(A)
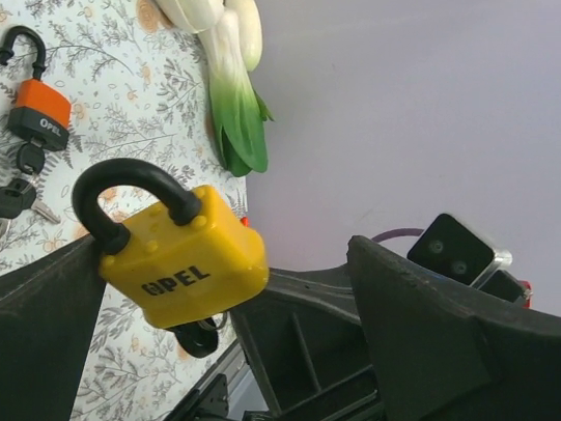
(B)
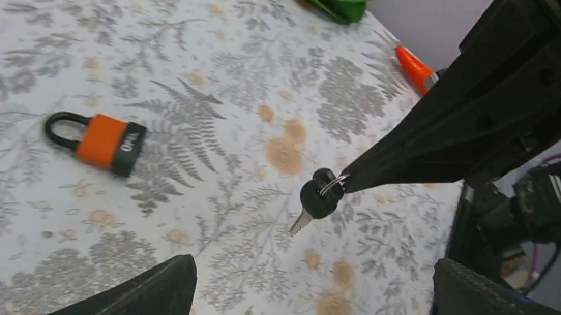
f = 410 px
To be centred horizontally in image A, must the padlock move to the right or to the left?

Right

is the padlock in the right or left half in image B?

Left

